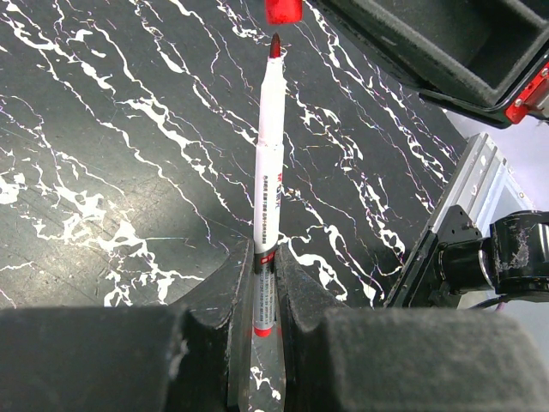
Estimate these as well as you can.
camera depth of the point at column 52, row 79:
0.268 meters
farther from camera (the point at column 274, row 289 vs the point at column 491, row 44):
the point at column 274, row 289
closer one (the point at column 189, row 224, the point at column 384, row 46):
the point at column 384, row 46
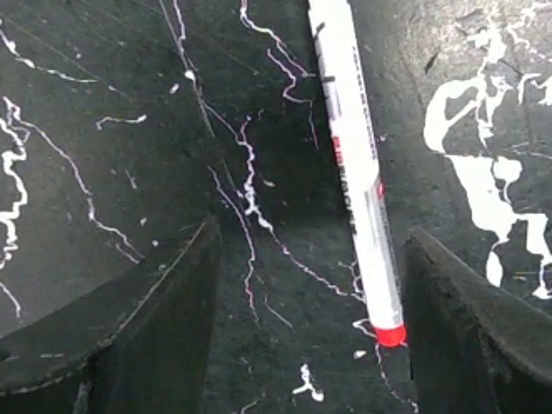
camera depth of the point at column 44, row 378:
0.063 meters
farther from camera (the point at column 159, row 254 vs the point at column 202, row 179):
the point at column 202, row 179
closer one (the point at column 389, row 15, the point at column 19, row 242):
the point at column 389, row 15
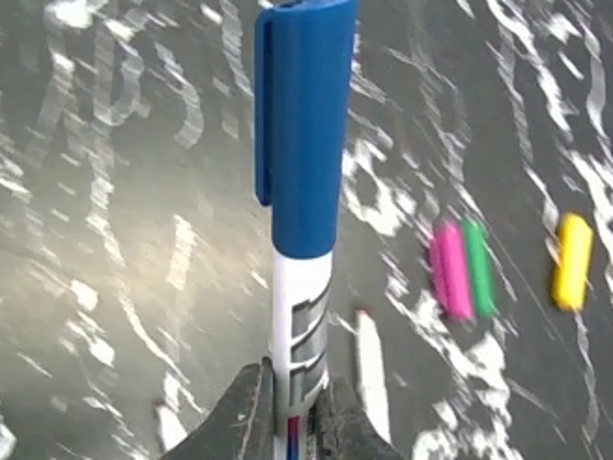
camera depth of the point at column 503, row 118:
0.364 meters
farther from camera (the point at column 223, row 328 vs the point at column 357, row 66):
the point at column 357, row 66
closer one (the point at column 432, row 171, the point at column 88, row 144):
the point at column 88, row 144
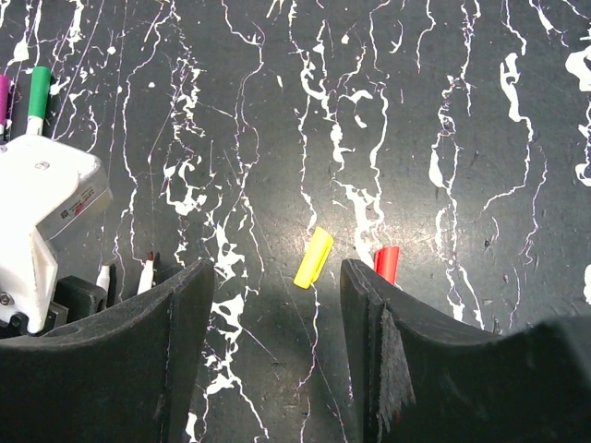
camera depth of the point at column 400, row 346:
0.073 meters
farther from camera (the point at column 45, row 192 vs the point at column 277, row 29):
the point at column 277, row 29
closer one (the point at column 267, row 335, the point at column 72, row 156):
the point at column 72, row 156
